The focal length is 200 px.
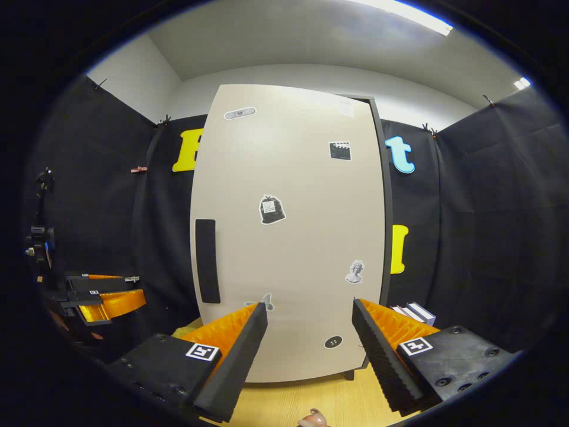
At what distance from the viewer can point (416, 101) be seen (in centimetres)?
101.4

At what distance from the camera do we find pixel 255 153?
31.1cm

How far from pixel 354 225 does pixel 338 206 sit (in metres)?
0.048

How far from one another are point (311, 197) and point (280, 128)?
0.156 m

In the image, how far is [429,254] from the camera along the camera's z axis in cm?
79.5

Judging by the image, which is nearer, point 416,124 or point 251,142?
point 251,142

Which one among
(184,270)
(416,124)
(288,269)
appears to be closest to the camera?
(288,269)

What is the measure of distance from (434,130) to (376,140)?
1.194 metres

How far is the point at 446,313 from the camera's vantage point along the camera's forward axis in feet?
1.943

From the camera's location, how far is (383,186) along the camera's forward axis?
33.6 cm

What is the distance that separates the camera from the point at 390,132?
0.923m

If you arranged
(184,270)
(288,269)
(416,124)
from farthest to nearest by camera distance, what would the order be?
(416,124) → (184,270) → (288,269)

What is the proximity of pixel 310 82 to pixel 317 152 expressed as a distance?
48.45 inches

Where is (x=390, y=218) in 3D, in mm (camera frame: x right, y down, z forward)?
(204, 10, 328)

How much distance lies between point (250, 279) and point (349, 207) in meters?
0.220

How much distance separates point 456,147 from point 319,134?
1.035 metres

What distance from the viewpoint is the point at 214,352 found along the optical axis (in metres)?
0.064

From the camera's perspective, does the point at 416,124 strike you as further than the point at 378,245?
Yes

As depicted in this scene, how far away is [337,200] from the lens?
1.050 ft

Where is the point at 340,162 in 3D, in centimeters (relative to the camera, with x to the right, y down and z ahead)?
(10.1, -10.7, 32.7)

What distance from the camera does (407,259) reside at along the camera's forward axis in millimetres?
810

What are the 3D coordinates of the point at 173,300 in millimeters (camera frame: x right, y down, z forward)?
(-595, 505, 783)

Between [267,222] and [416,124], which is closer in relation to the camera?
[267,222]
